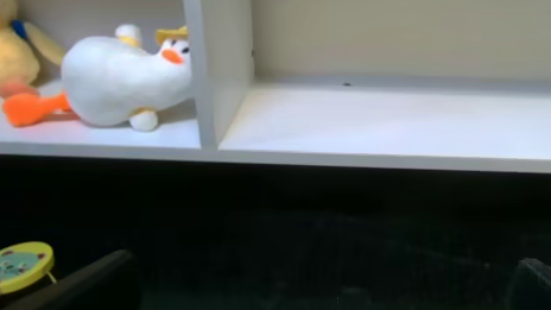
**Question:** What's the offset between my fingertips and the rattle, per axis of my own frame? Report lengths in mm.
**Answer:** Shift 241 millimeters left, 146 millimeters down and 130 millimeters forward.

